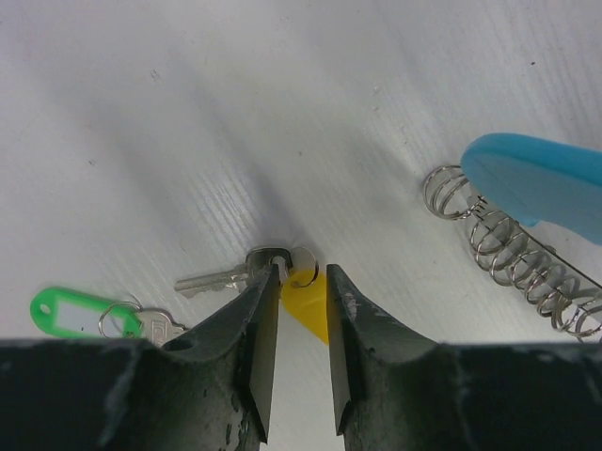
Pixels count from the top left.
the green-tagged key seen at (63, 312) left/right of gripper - Left.
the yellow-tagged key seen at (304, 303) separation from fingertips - 1.5 centimetres.
